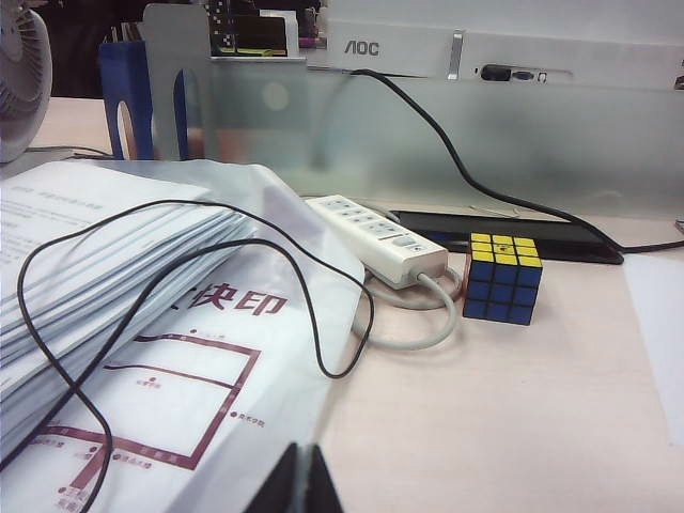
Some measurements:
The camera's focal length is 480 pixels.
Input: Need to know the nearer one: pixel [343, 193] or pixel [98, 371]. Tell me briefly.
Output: Pixel [98, 371] sits closer.
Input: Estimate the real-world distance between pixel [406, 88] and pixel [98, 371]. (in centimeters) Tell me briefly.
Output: About 47.5 centimeters, straight-line.
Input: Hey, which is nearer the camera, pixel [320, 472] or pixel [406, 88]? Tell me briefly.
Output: I'd say pixel [320, 472].
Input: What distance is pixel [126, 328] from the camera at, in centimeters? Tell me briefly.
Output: 31.9 centimeters.
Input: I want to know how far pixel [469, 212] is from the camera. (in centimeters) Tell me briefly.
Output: Somewhere near 66.2 centimeters.
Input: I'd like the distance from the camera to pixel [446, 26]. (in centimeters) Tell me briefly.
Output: It's roughly 74.8 centimeters from the lens.
